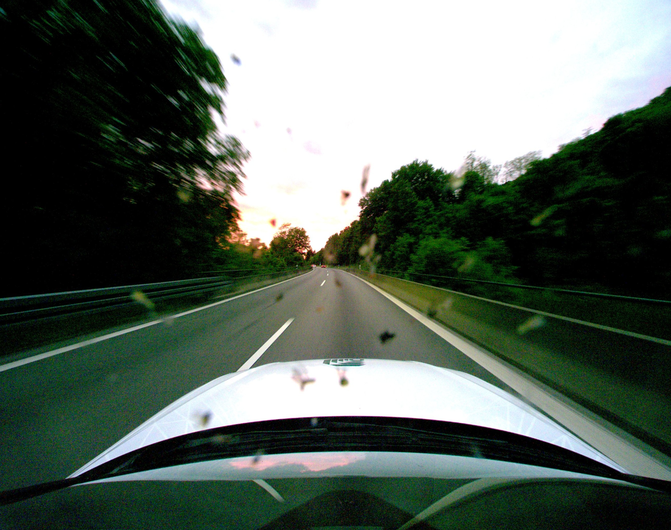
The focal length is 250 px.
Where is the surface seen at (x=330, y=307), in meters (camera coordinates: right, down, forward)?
(-0.34, 1.58, 9.14)

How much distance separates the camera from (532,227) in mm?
38763

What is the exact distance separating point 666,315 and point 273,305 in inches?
1401

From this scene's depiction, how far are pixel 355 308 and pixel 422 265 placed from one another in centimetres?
1584

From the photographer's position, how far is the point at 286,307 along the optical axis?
30.0ft

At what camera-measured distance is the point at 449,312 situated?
6.44 meters

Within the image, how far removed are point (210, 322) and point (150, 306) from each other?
3.49m

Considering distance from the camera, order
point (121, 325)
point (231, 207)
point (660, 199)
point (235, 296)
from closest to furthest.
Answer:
point (121, 325)
point (235, 296)
point (231, 207)
point (660, 199)

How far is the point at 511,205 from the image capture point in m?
42.9

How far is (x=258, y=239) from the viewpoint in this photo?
29128mm

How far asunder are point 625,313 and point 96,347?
3800 cm

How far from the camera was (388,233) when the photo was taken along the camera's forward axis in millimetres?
46359

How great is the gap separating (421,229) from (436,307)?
3548 cm

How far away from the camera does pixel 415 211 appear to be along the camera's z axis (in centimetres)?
4405

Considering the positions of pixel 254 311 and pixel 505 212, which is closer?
pixel 254 311

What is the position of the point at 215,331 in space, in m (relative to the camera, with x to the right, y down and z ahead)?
(-2.96, 1.59, 5.95)

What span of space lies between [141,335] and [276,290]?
942 centimetres

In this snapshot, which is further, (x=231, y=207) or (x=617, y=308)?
(x=617, y=308)

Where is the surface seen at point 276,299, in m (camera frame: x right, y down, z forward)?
(-2.90, 1.60, 11.48)

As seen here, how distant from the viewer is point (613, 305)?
2574cm

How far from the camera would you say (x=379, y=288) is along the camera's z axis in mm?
15390

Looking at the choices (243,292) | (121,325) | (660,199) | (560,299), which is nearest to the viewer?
(121,325)
